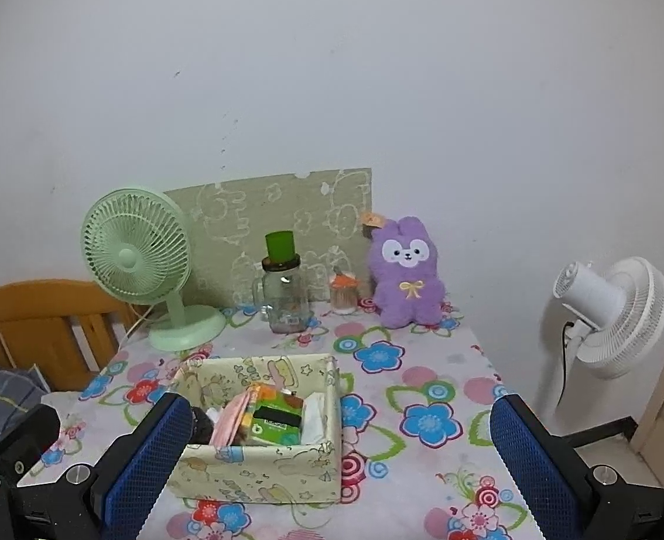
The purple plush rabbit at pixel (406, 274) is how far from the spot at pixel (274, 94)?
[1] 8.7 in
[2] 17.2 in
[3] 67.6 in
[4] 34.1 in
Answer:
[2] 17.2 in
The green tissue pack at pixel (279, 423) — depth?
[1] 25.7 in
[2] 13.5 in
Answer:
[2] 13.5 in
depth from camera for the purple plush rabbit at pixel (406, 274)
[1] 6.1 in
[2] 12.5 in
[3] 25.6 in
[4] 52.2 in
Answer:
[3] 25.6 in
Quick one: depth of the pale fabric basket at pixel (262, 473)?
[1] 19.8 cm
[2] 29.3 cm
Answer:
[2] 29.3 cm
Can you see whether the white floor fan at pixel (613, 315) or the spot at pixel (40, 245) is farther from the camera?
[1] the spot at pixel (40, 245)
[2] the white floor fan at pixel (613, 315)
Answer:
[1] the spot at pixel (40, 245)
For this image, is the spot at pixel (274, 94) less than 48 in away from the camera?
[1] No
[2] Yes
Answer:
[2] Yes
